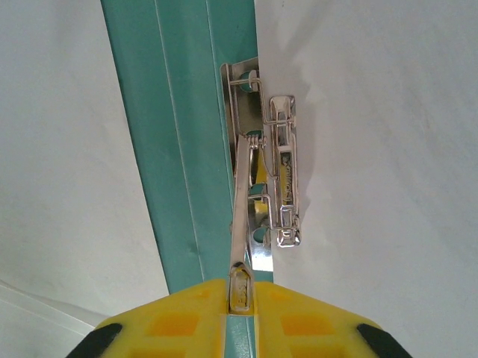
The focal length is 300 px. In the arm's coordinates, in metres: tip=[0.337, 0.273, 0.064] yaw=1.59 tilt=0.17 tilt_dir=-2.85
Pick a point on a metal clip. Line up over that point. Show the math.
Metal clip: at (272, 203)
Spot straight below the gripper: (240, 294)
Error right in the image ≈ 0.012 m
Error up in the image ≈ 0.016 m
Image right, in the arm's axes = (cos(yaw), sin(yaw)) = (cos(1.59), sin(1.59)) = (-0.019, 1.000)
Image up, in the arm's axes = (-sin(yaw), cos(yaw)) = (-1.000, -0.019)
Move = error right × image right + error up × image up = 0.012 × (-0.019, 1.000) + 0.016 × (-1.000, -0.019) = (-0.016, 0.012) m
New position = tip + move = (0.337, 0.273) + (-0.016, 0.012) = (0.321, 0.285) m
Distance to move = √((-0.016)² + 0.012²) = 0.02000 m
Lined up to begin with (within 0.02 m)? 0.02000 ≥ 0.02, so no
